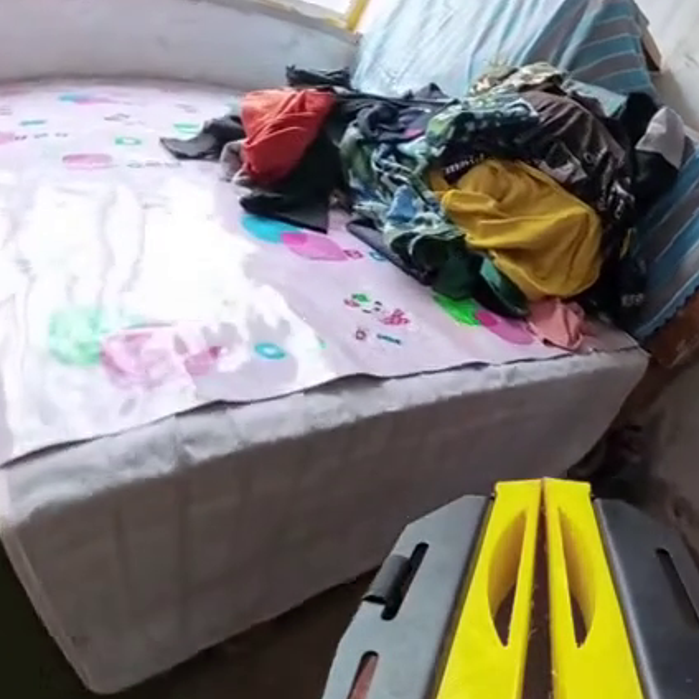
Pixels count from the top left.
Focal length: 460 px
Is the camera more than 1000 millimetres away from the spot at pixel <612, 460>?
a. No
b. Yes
b.
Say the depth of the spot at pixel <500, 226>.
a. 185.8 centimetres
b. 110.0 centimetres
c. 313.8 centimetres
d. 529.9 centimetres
b.
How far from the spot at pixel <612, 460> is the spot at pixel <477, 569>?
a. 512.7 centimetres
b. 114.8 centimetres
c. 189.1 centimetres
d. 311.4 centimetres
c.
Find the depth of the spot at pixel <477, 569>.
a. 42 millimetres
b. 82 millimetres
b.
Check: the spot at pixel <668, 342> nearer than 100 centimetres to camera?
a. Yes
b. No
b.
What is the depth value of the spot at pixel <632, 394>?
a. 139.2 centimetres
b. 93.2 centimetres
a.
